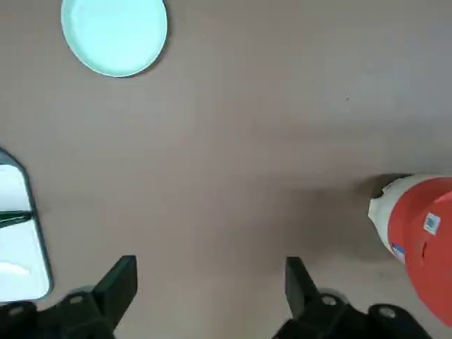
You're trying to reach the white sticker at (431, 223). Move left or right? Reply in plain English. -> To grasp the white sticker at (431, 223), the jaws have to slide right.
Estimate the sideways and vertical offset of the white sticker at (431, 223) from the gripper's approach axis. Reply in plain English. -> In the end effector's frame, pointing the fingers straight at the white sticker at (431, 223) calls for a shift of 0.306 m right and 0.054 m down.
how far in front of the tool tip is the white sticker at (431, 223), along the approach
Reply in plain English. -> In the gripper's forward direction, the gap from the tips to the white sticker at (431, 223) measures 0.245 m.
